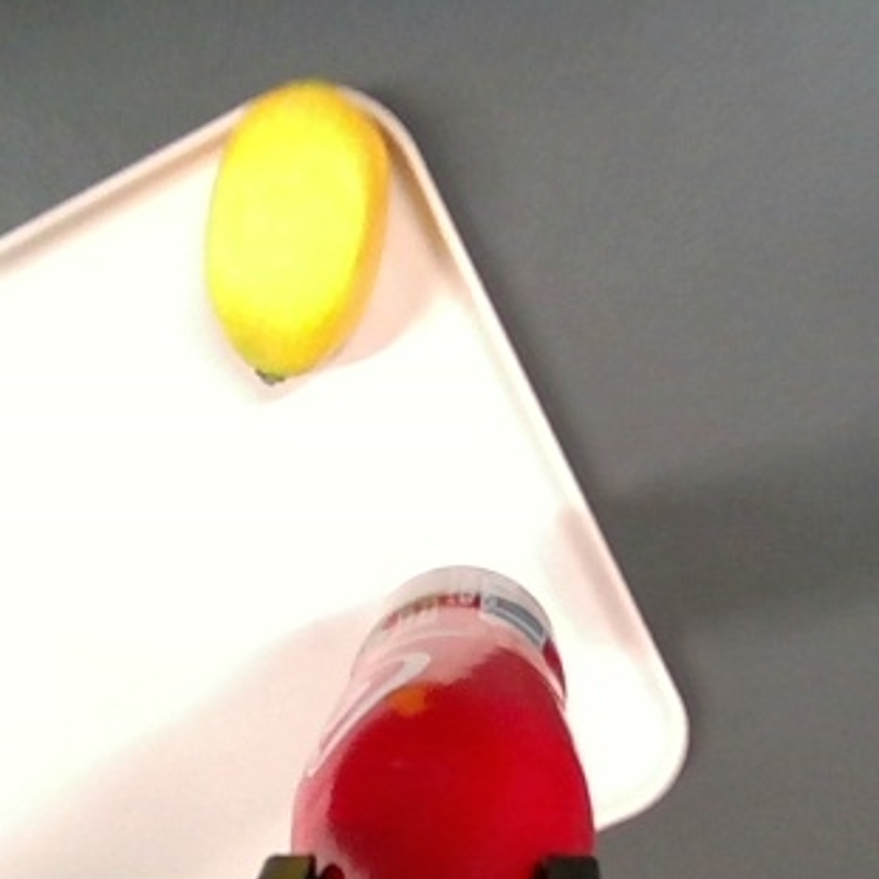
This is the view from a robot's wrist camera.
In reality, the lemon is 2 in wide.
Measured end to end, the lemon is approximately 3 in.
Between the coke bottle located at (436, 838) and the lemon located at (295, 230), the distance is 8 in.
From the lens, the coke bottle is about 6 in away.
